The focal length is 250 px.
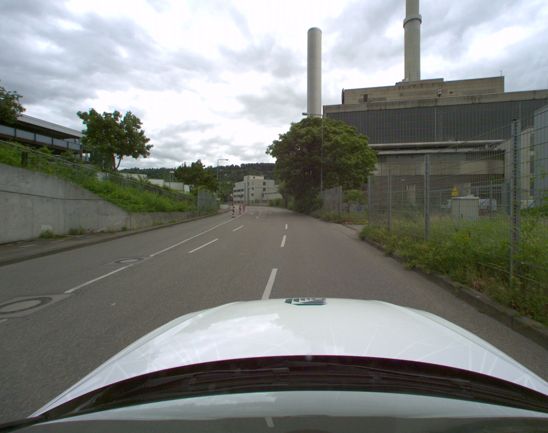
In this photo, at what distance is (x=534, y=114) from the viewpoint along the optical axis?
2.92m

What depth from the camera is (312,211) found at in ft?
91.8

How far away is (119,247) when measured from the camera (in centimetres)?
1058

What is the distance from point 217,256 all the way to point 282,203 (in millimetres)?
64112

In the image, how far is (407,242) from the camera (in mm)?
6240

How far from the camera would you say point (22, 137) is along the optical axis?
140 ft

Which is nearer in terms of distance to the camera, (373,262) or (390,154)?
(373,262)

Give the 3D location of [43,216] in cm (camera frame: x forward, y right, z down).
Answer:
(1199, -967, -5)

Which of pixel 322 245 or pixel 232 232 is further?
pixel 232 232

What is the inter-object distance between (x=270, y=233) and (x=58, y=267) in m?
7.84

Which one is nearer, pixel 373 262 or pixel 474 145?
pixel 474 145

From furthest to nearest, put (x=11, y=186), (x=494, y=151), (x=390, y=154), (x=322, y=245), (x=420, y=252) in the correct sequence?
(x=390, y=154) > (x=11, y=186) > (x=322, y=245) > (x=420, y=252) > (x=494, y=151)

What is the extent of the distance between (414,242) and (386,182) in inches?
125

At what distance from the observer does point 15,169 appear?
10.6m

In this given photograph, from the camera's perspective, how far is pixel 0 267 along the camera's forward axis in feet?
25.3

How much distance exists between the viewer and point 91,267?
724 centimetres

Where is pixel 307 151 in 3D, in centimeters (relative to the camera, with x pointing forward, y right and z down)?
(3050, 437, -799)

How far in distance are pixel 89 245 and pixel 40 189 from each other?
11.3 ft

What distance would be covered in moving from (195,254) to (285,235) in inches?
194

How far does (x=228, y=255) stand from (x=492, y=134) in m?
7.01

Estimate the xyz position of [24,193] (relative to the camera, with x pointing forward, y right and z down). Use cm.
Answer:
(1103, -963, -94)

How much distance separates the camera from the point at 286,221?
20990 millimetres

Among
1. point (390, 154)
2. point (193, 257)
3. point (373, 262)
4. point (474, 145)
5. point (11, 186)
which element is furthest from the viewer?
point (390, 154)
